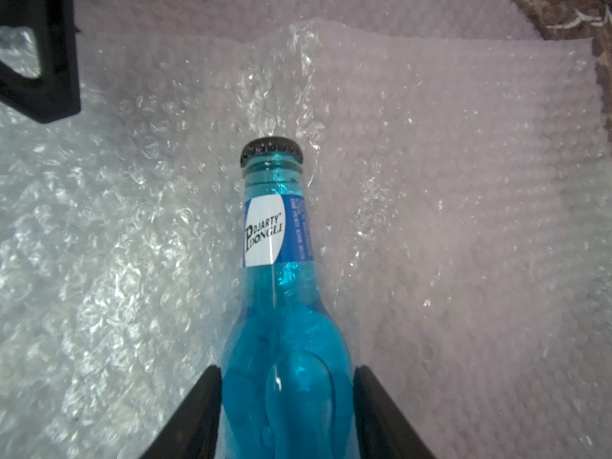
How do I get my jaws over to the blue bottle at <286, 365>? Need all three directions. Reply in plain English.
0 millimeters left, 12 millimeters up and 4 millimeters back to reach the blue bottle at <286, 365>.
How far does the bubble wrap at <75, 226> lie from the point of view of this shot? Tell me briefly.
Roughly 129 millimeters.
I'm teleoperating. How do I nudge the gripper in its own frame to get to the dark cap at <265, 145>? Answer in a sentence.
In the end effector's own frame, reaching the dark cap at <265, 145> takes a move of 10 millimeters left, 66 millimeters up and 56 millimeters forward.
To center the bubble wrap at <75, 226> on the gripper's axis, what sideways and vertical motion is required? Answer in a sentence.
Shift it 103 millimeters left and 31 millimeters up.
